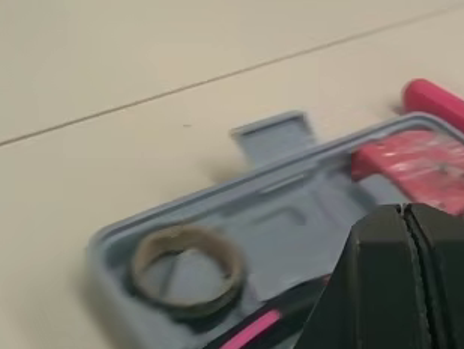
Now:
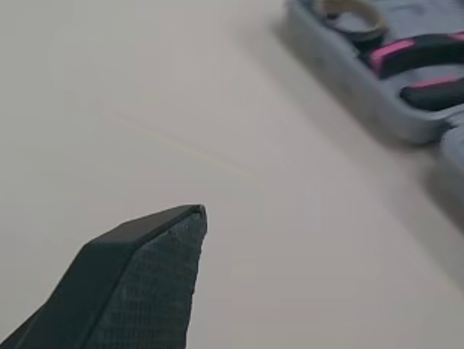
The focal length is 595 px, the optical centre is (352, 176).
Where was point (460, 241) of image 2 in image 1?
out of view
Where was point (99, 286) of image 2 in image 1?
on the gripper
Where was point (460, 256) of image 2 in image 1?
out of view
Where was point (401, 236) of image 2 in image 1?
out of view
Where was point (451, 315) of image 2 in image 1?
out of view
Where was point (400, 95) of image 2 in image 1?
out of view
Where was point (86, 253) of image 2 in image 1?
on the gripper
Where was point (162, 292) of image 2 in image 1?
on the gripper
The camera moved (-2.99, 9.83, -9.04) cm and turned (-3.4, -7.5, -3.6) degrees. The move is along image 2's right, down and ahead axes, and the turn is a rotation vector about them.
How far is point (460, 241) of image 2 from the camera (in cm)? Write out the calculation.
Match in image 1: out of view, so can't triangulate
Estimated depth ≈ 21.5 cm
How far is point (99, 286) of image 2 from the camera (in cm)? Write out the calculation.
Match in image 1: it moves with the camera, so can't triangulate
Estimated depth ≈ 6.7 cm
